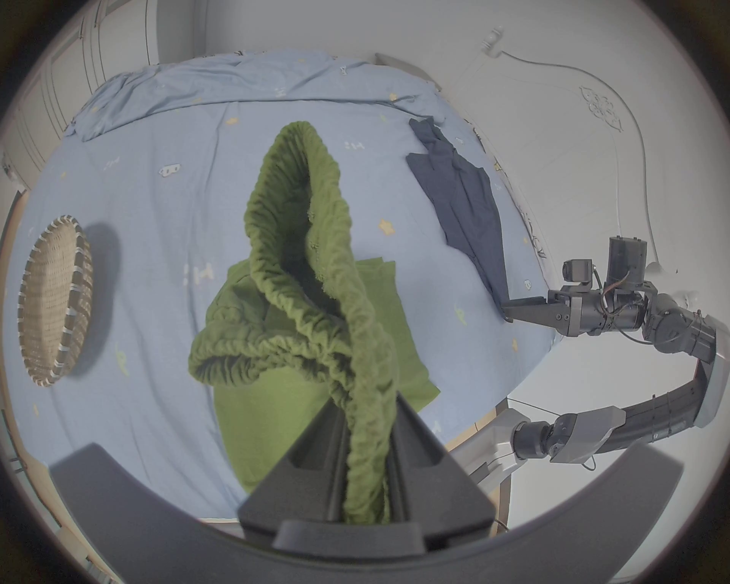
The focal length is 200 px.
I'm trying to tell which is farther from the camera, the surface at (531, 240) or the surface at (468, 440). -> The surface at (531, 240)
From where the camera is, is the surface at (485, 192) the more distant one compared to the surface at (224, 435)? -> Yep
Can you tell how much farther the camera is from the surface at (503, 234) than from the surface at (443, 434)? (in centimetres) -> 23.8 centimeters
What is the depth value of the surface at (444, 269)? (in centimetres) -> 40.1 centimeters
